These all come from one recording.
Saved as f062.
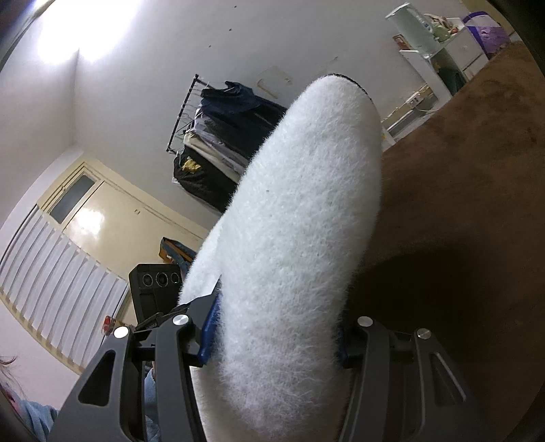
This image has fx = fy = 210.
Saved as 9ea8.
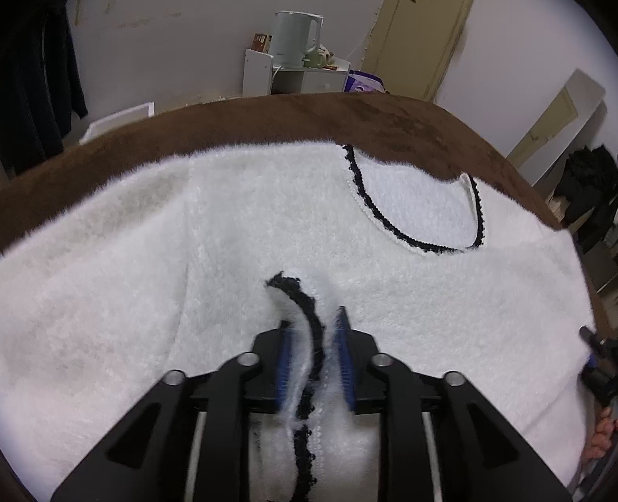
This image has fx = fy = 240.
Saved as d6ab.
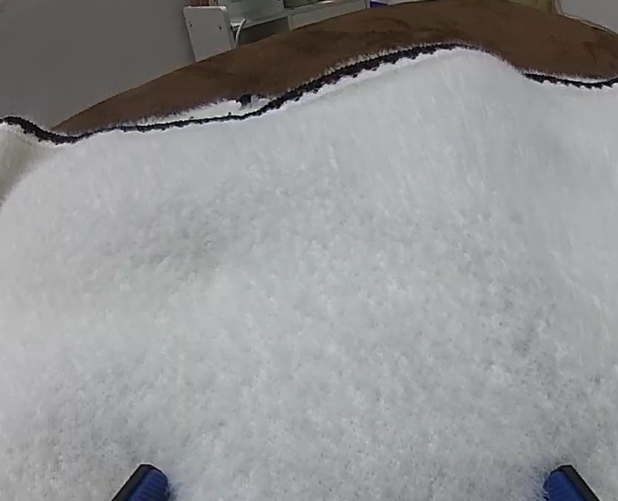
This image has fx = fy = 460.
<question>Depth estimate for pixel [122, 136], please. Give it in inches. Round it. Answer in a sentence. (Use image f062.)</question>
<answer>The estimated depth of pixel [122, 136] from the camera is 59 inches.</answer>
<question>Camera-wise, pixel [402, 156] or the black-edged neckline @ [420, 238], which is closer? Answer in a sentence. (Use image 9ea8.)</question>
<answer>Depth-wise, of pixel [402, 156] and the black-edged neckline @ [420, 238], the nearer is the black-edged neckline @ [420, 238].</answer>
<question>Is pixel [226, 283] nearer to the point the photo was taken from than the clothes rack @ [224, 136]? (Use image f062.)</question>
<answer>Yes</answer>
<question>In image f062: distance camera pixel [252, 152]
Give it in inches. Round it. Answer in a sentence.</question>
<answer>The picture puts pixel [252, 152] at a depth of 37 inches.</answer>
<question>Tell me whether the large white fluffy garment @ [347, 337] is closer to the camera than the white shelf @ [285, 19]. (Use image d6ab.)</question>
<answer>Yes</answer>
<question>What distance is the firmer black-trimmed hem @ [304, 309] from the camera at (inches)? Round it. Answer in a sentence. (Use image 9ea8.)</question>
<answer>From the lens, the firmer black-trimmed hem @ [304, 309] is about 5 inches away.</answer>
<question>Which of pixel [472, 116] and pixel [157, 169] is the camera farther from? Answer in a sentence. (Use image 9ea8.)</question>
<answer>As for pixel [472, 116] and pixel [157, 169], the farther away is pixel [472, 116].</answer>
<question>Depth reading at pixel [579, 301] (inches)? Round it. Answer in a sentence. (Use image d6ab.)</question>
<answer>Pixel [579, 301] has a depth from the camera of 5 inches.</answer>
